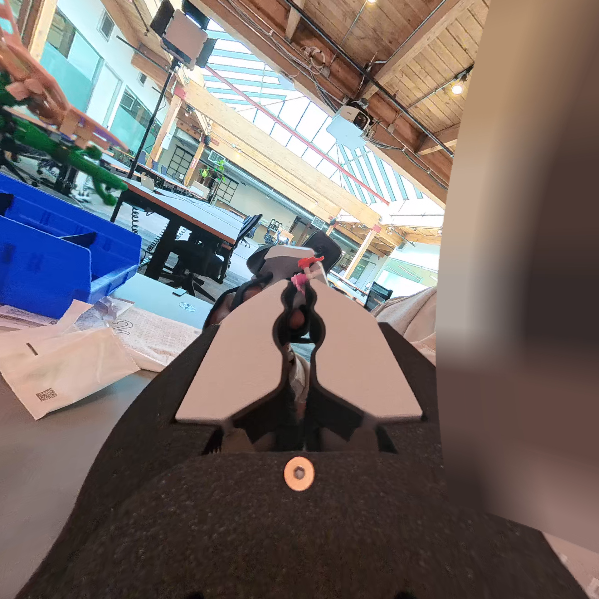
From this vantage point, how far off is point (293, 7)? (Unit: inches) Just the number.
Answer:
106.9
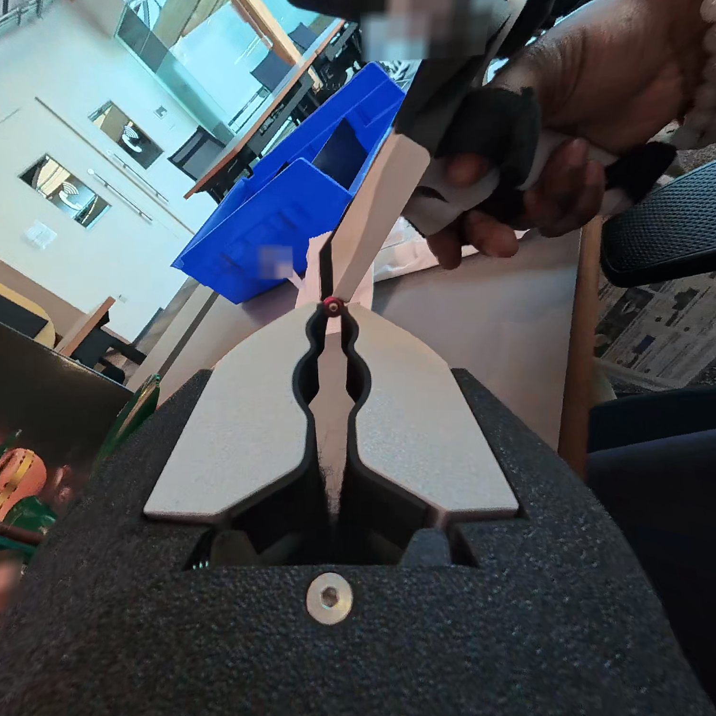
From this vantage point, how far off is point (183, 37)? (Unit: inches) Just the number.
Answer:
173.3
